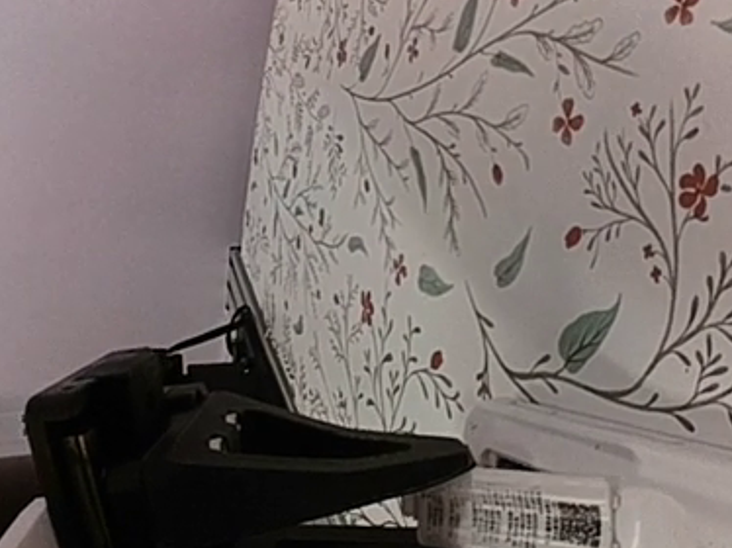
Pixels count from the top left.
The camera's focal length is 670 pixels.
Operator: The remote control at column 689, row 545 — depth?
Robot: ~118 mm
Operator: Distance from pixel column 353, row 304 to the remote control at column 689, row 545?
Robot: ~264 mm
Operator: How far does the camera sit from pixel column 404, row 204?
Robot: ~307 mm
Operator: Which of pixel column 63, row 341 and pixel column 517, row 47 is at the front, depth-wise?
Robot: pixel column 517, row 47
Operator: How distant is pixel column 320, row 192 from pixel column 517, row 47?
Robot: ~228 mm
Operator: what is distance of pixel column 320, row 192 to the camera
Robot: ~432 mm
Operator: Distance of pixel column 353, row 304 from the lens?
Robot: ~369 mm
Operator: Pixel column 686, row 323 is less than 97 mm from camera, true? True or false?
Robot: false
